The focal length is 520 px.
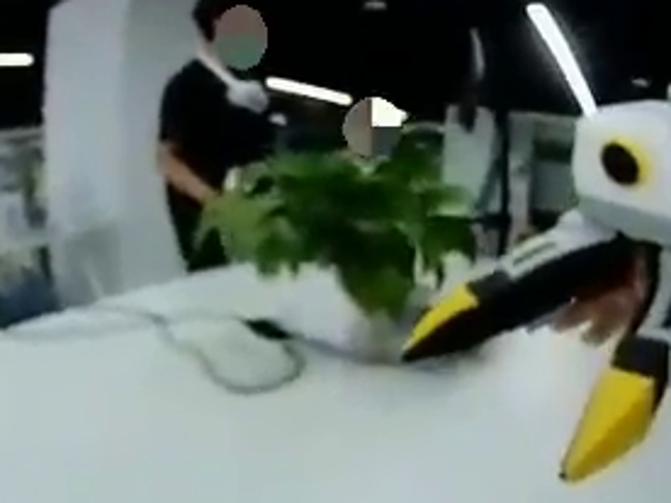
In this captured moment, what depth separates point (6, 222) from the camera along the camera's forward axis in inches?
110.88

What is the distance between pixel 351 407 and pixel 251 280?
27.50 inches

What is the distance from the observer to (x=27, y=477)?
1.312ft

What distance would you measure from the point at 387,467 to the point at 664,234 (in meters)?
0.333

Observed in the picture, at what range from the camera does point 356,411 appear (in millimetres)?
557

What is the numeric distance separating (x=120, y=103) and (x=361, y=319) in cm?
234.0

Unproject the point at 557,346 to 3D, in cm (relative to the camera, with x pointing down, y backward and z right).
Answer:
(14.4, -80.9, 37.8)

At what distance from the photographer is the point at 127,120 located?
2579mm

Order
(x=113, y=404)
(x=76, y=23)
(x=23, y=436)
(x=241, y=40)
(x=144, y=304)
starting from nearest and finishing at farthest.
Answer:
(x=23, y=436) < (x=113, y=404) < (x=144, y=304) < (x=241, y=40) < (x=76, y=23)

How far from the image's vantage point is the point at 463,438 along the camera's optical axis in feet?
1.633

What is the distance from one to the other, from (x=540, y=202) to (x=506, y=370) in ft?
13.596

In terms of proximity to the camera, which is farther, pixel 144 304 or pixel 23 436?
pixel 144 304

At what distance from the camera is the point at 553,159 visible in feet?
14.209

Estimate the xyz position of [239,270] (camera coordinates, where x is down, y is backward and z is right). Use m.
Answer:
(0.047, -1.346, -0.251)

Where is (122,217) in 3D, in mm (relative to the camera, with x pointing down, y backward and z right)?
(-233, -2652, -1141)

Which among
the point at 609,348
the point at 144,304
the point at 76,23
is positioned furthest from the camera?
the point at 76,23

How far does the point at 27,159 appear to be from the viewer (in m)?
3.426

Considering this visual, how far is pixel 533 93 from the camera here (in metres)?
4.053

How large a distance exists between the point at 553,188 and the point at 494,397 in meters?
4.239

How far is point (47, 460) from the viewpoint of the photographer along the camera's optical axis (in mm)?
431

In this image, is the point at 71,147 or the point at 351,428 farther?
the point at 71,147

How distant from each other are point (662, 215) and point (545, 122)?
456.0 cm

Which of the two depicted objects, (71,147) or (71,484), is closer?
(71,484)
